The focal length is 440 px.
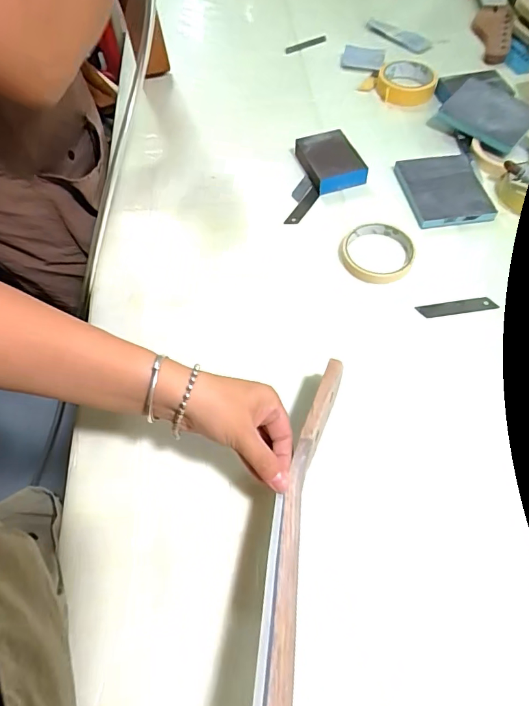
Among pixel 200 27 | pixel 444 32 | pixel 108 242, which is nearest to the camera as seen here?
pixel 108 242

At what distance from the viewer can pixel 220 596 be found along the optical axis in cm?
36.3

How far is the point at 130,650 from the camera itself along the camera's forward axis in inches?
13.64

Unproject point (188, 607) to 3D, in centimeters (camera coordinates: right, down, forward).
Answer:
(-6.3, 20.9, 36.0)

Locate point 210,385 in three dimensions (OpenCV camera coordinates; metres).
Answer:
(-0.041, 0.024, 0.327)

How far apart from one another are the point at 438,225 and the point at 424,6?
52.6 centimetres

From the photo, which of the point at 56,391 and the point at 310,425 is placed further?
the point at 310,425

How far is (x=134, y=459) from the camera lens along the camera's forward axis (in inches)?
16.53

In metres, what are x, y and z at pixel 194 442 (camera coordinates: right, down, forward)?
(-0.068, 0.087, 0.427)

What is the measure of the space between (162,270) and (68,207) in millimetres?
177

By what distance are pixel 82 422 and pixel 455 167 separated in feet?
1.84

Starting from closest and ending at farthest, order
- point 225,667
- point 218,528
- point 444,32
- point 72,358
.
point 72,358, point 225,667, point 218,528, point 444,32

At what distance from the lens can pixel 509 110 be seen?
622 mm

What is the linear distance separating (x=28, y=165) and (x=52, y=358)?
353 millimetres

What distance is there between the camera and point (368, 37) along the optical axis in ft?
2.46

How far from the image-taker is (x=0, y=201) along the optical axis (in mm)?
534

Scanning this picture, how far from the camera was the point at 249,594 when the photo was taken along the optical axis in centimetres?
36.1

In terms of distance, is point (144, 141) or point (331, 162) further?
point (144, 141)

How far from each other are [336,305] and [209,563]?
12.12 inches

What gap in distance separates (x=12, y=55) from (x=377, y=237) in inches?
15.73

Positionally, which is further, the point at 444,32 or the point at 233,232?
the point at 444,32

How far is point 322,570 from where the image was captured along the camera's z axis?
1.495 feet

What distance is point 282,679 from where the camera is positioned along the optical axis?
27.0 centimetres
